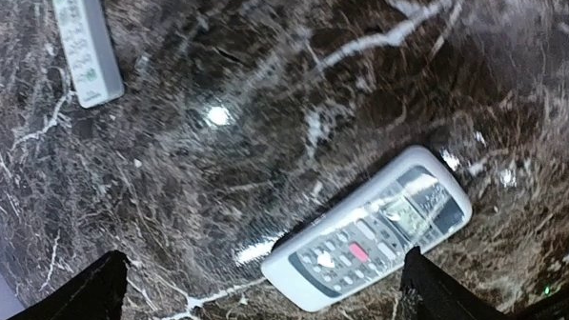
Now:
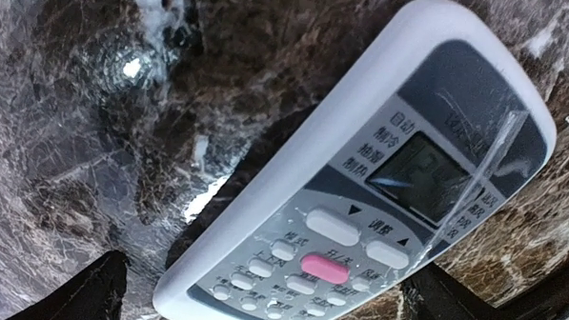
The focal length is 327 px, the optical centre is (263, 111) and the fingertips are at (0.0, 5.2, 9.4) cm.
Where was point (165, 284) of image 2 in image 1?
[275, 252]
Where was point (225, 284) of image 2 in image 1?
[310, 253]
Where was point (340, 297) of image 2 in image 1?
[362, 272]
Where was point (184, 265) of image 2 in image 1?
[293, 240]
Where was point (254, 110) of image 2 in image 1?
[345, 176]
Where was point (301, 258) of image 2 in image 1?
[349, 243]
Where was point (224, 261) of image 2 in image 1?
[315, 239]
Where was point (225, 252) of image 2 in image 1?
[317, 234]
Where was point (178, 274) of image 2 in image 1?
[288, 245]
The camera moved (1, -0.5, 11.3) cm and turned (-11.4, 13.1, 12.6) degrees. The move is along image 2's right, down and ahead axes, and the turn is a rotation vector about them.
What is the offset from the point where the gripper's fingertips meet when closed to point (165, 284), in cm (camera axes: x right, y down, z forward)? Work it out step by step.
Match in image 1: (275, 252)
Lens distortion: large, but it has little effect on this depth
With the camera's turn undone = (275, 252) rotated by (11.4, -13.1, -12.6) degrees = (224, 183)
Parallax in y = 183 - 284 = -101 px
Pixels from centre = 183 - 111 = 72 px
Depth = (focal length * move down - pixels from centre * move ahead) / parallax = (327 * (-0.5) - 72 * 11.3) / (-101) = (-163.5 - 813.6) / (-101) = -977.1 / (-101) = 9.7 cm
Right of the camera ≈ -3.3 cm
Down from the camera ≈ 5.9 cm
Offset = (right, down, depth) - fingertips = (-3.3, 5.9, 9.7) - (0.0, 5.2, 9.4) = (-3.3, 0.7, 0.3) cm
Would closing now pinch that exact spot? maybe
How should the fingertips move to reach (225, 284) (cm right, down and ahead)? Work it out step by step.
Match in image 1: (310, 253)
Lens distortion: large, but it has little effect on this depth
With the camera's turn undone = (310, 253) rotated by (11.4, -13.1, -12.6) degrees = (255, 175)
Parallax in y = 175 - 284 = -109 px
Pixels from centre = 175 - 111 = 64 px
Depth = (focal length * move down - pixels from centre * move ahead) / parallax = (327 * (-0.5) - 64 * 11.3) / (-109) = (-163.5 - 723.2) / (-109) = -886.7 / (-109) = 8.1 cm
Right of the camera ≈ -1.1 cm
Down from the camera ≈ 4.8 cm
Offset = (right, down, depth) - fingertips = (-1.1, 4.8, 8.1) - (0.0, 5.2, 9.4) = (-1.1, -0.4, -1.3) cm
Would closing now pinch that exact spot? yes
